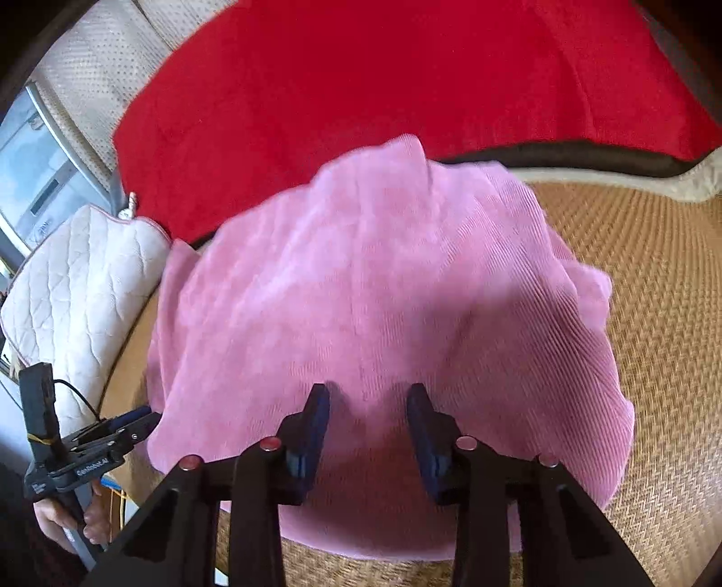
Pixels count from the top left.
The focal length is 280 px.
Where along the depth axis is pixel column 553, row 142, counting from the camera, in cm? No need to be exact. approx. 22 centimeters
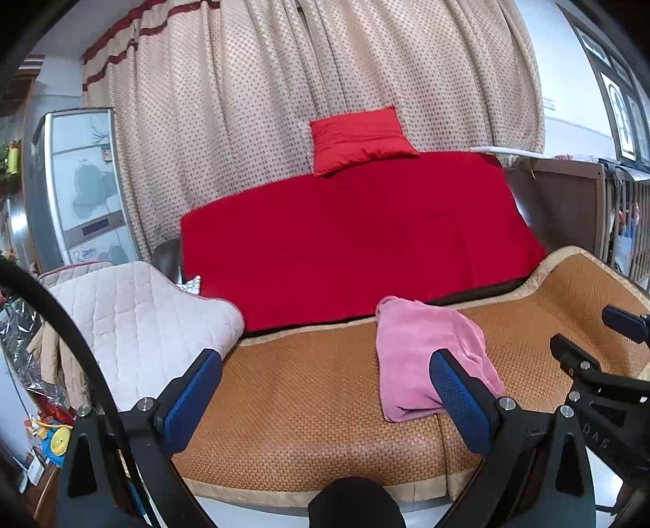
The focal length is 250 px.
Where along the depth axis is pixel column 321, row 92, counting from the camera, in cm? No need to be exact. approx. 96 centimeters
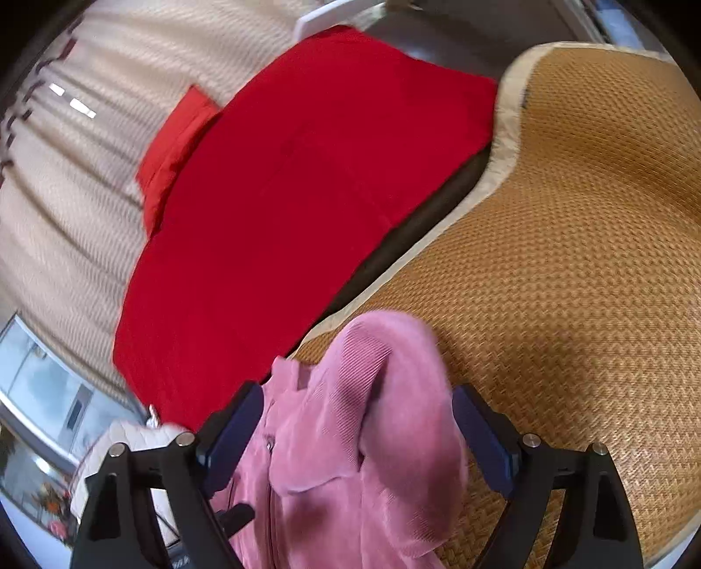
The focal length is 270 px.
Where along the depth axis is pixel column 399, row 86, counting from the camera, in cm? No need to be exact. approx. 37 centimeters
